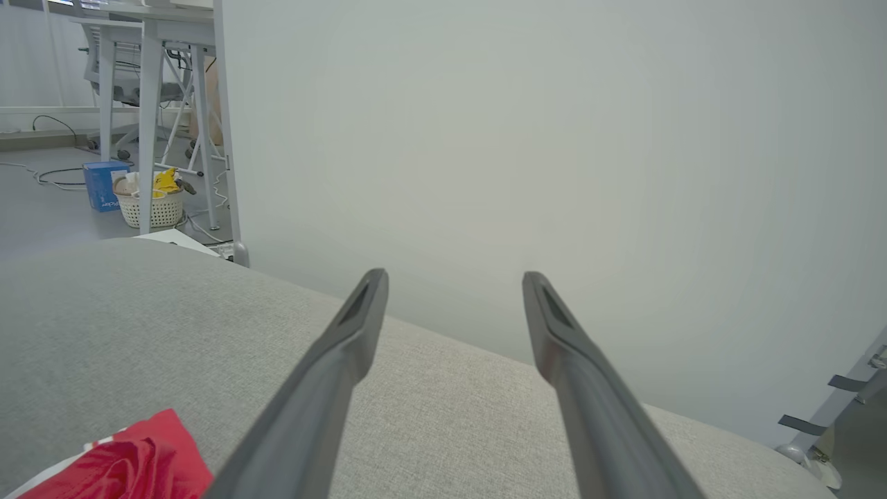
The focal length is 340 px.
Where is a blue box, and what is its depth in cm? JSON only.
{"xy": [102, 172], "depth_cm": 146.6}
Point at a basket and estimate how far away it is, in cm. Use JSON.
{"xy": [168, 205], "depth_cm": 138.2}
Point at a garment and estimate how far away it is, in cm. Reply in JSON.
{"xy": [146, 465], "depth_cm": 18.7}
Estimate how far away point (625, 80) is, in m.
0.444
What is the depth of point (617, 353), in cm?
56.8
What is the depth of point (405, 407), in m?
0.322
